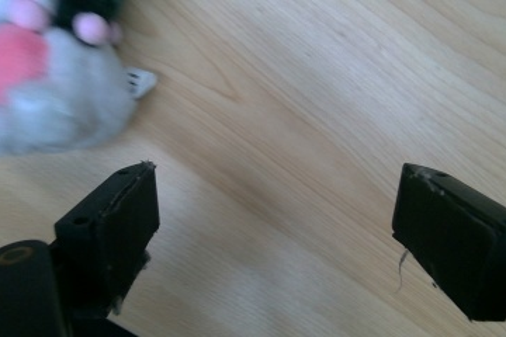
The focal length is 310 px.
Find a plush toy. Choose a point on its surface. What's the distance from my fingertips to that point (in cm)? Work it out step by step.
Where the fingertips would meet: pixel (273, 186), depth ≈ 11.2 cm
Plush toy: pixel (54, 87), depth ≈ 9.6 cm
Forward = object depth − fingertip depth = 9.6 − 11.2 = -1.6 cm
Right of the fingertips ≈ -7.1 cm
Down from the fingertips ≈ -3.2 cm
Distance = √(forward² + right² + down²) = √((-1.6)² + (-7.1)² + (-3.2)²) = 8.0 cm
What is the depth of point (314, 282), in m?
0.166
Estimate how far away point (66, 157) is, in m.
0.147
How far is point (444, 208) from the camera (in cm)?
7.4
